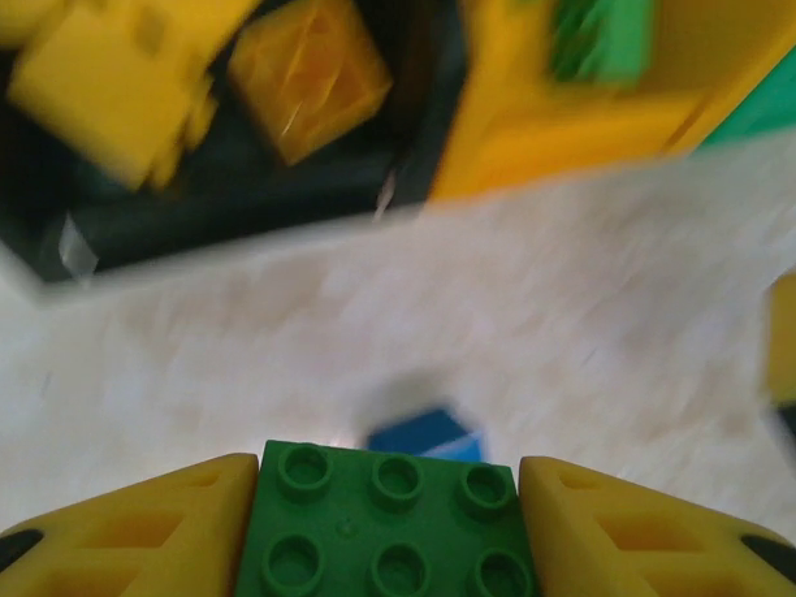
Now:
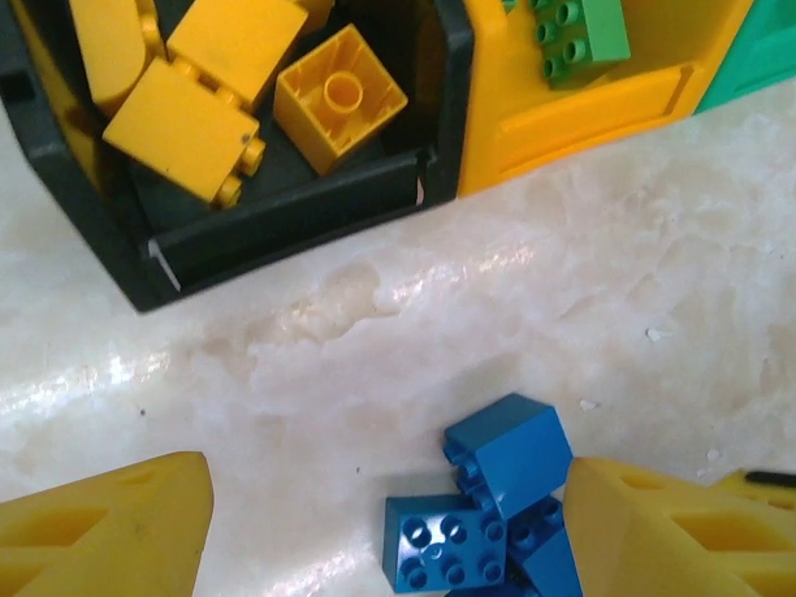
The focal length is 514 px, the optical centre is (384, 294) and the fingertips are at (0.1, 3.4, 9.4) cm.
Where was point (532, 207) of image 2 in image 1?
[507, 218]
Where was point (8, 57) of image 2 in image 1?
out of view
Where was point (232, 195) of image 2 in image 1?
[167, 169]
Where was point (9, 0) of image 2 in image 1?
out of view
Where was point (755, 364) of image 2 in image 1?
[682, 397]
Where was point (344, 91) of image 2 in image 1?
[317, 66]
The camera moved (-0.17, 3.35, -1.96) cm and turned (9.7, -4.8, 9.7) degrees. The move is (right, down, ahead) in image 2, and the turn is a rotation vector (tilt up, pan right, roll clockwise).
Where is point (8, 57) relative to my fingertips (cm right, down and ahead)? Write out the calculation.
Same point in image 1: out of view, so can't triangulate
Depth ≈ 11.5 cm
Right of the camera = (x - centre x) × depth / focal length = (8 - 384) × 11.5 / 514 = -8.4 cm
Down from the camera = (y - centre y) × depth / focal length = (57 - 294) × 11.5 / 514 = -5.3 cm
Offset = (right, down, depth) - fingertips = (-8.4, -5.3, 11.5) - (0.1, 3.4, 9.4) = (-8.5, -8.7, 2.1) cm
Between the fingers? no
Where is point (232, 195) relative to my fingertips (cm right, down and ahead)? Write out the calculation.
Same point in image 1: (167, 169)
Lens distortion: small
Without the rotation = (167, 169) rotated by (-9.7, 4.8, -9.7) degrees = (210, 293)
Shift in y = 293 - 195 = 98 px
Pixels from centre = 293 - 294 = -1 px
Depth = (focal length × move down - pixels from centre × move ahead) / shift = (514 × 3.35 - (-1) × (-1.96)) / 98 = (1721.9 - 1.96) / 98 = 1719.94 / 98 = 17.6 cm
Right of the camera = (x - centre x) × depth / focal length = (232 - 384) × 17.6 / 514 = -5.2 cm
Down from the camera = (y - centre y) × depth / focal length = (195 - 294) × 17.6 / 514 = -3.4 cm
Offset = (right, down, depth) - fingertips = (-5.2, -3.4, 17.6) - (0.1, 3.4, 9.4) = (-5.3, -6.8, 8.2) cm
Between the fingers? no
